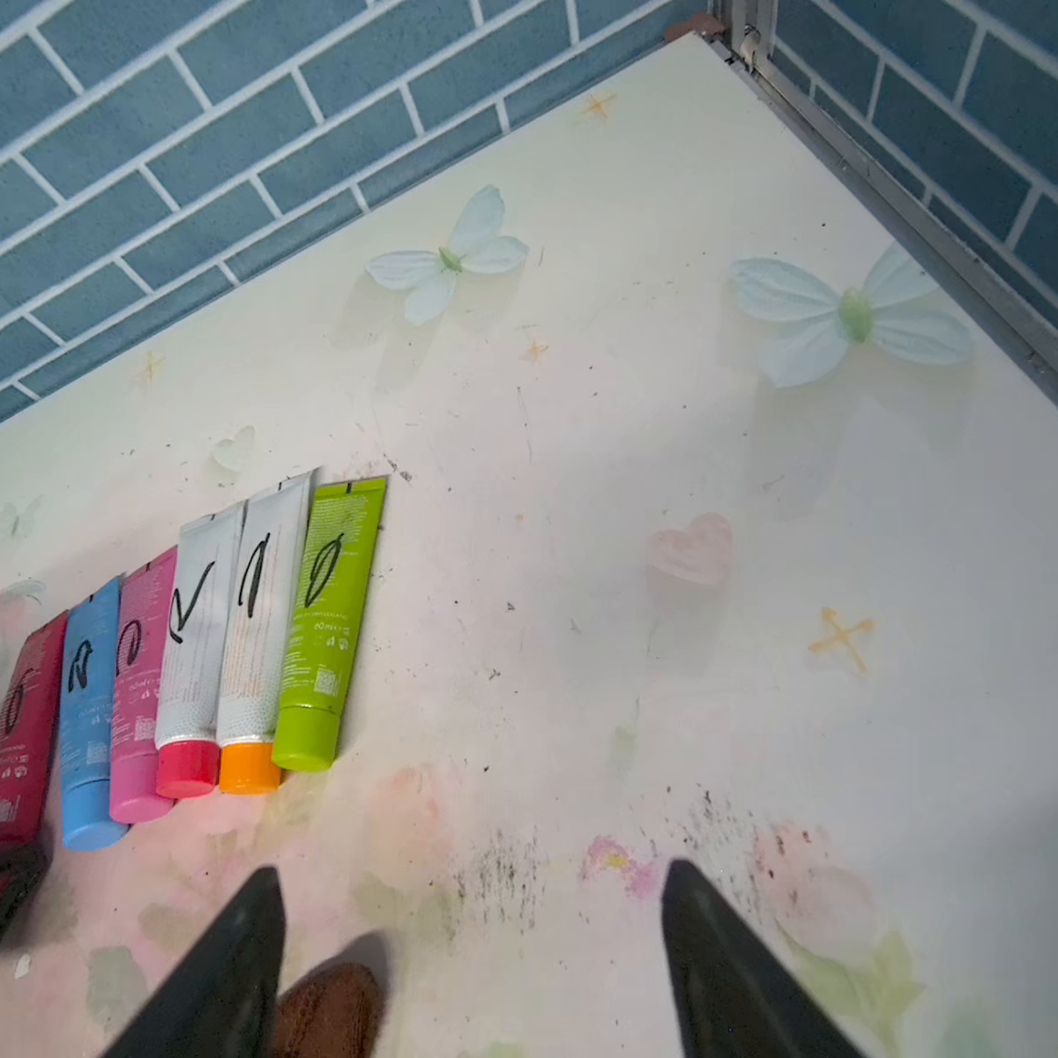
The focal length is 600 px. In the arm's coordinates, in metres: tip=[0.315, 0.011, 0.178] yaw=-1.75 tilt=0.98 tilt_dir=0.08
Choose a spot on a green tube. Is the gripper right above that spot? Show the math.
Green tube: at (329, 622)
Where the gripper would land: (603, 874)
Offset right in the picture ≈ -0.124 m
Offset up in the picture ≈ 0.105 m
Picture right, in the arm's axes = (cos(yaw), sin(yaw)) = (cos(-1.75), sin(-1.75)) = (-0.178, -0.984)
Picture up, in the arm's axes = (-sin(yaw), cos(yaw)) = (0.984, -0.178)
Move = offset right · picture right + offset up · picture up = -0.124 · (-0.178, -0.984) + 0.105 · (0.984, -0.178) = (0.125, 0.103) m
New position = tip + move = (0.315, 0.011) + (0.125, 0.103) = (0.440, 0.114) m
Distance to move = √(0.125² + 0.103²) = 0.162 m
Lined up (within 0.02 m)? 0.162 ≥ 0.02, so no
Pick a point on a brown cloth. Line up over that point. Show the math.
Brown cloth: at (329, 1004)
Where the gripper would land: (603, 874)
Offset right in the picture ≈ -0.116 m
Offset up in the picture ≈ -0.046 m
Picture right, in the arm's axes = (cos(yaw), sin(yaw)) = (cos(-1.75), sin(-1.75)) = (-0.178, -0.984)
Picture up, in the arm's axes = (-sin(yaw), cos(yaw)) = (0.984, -0.178)
Move = offset right · picture right + offset up · picture up = -0.116 · (-0.178, -0.984) + (-0.046) · (0.984, -0.178) = (-0.025, 0.122) m
New position = tip + move = (0.315, 0.011) + (-0.025, 0.122) = (0.290, 0.133) m
Distance to move = √((-0.025)² + 0.122²) = 0.125 m
Lined up before moving (within 0.02 m)? 0.125 ≥ 0.02, so no
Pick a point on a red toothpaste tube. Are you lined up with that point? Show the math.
Red toothpaste tube: at (28, 725)
Where the gripper would land: (603, 874)
Offset right in the picture ≈ -0.324 m
Offset up in the picture ≈ 0.068 m
Picture right, in the arm's axes = (cos(yaw), sin(yaw)) = (cos(-1.75), sin(-1.75)) = (-0.178, -0.984)
Picture up, in the arm's axes = (-sin(yaw), cos(yaw)) = (0.984, -0.178)
Move = offset right · picture right + offset up · picture up = -0.324 · (-0.178, -0.984) + 0.068 · (0.984, -0.178) = (0.125, 0.307) m
New position = tip + move = (0.315, 0.011) + (0.125, 0.307) = (0.440, 0.318) m
Distance to move = √(0.125² + 0.307²) = 0.331 m
Lined up (within 0.02 m)? 0.331 ≥ 0.02, so no
